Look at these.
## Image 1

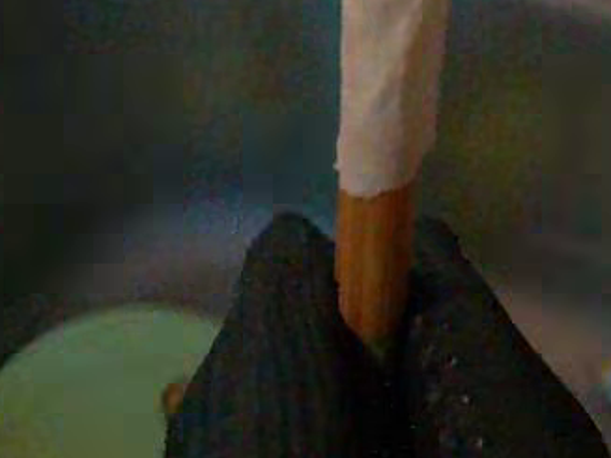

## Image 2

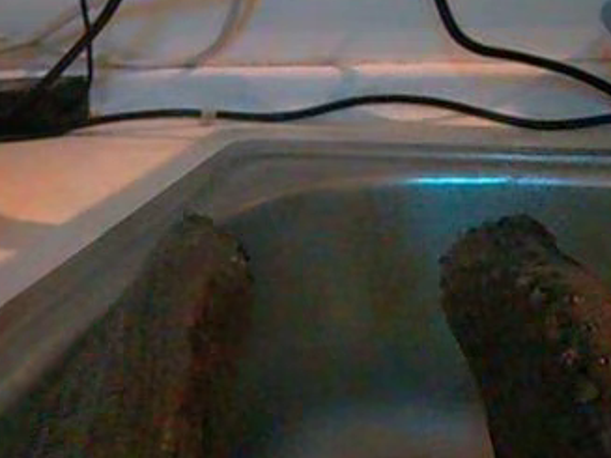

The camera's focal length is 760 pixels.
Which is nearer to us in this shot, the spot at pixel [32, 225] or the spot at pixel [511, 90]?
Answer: The spot at pixel [32, 225]
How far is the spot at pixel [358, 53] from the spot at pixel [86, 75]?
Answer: 20 centimeters
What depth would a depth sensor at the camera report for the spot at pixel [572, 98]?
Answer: 45 centimeters
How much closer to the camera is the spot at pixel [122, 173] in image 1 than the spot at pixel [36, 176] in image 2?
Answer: 13 centimeters
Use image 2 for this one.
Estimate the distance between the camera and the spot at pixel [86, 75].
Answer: 54 centimeters
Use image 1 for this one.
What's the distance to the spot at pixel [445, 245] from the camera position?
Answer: 8 centimeters
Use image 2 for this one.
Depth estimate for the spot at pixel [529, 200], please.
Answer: 40 centimeters
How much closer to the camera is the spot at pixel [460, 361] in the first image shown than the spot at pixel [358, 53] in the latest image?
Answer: 43 centimeters
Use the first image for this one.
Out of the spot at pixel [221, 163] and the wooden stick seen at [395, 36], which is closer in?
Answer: The wooden stick seen at [395, 36]
